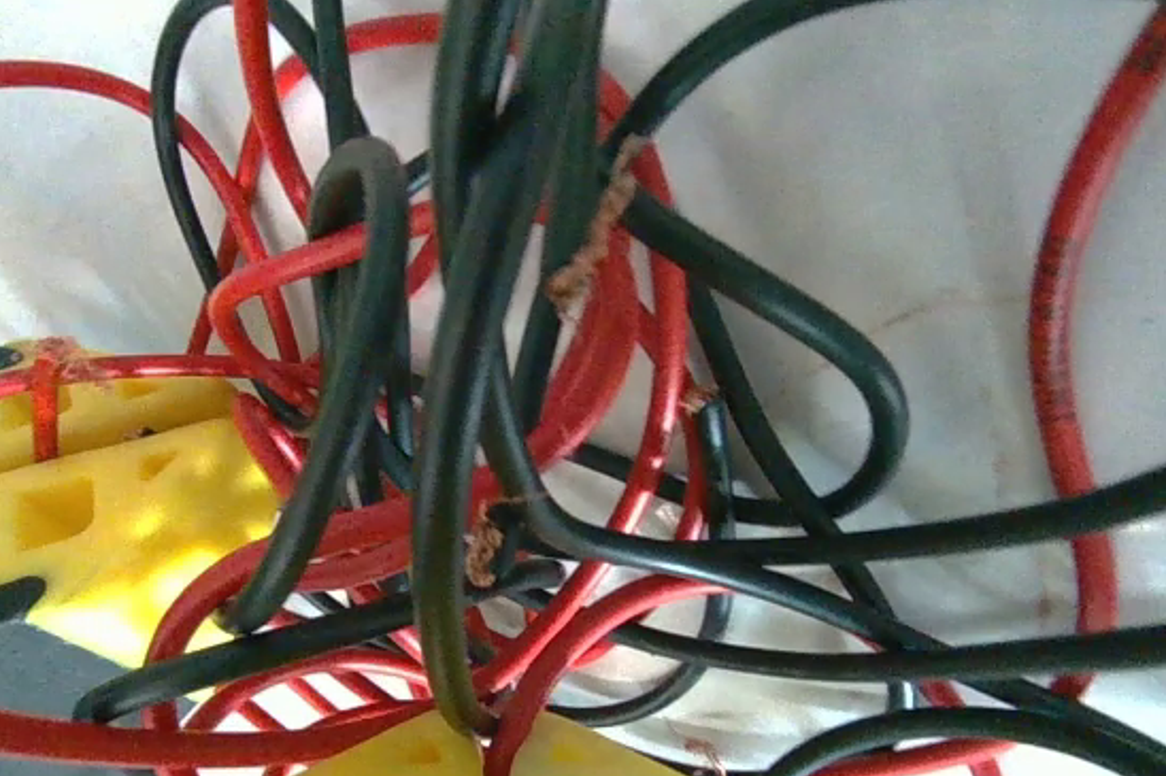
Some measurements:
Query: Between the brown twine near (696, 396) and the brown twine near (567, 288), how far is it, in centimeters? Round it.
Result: It's about 3 centimetres.
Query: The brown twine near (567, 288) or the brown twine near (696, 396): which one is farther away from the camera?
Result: Probably the brown twine near (696, 396).
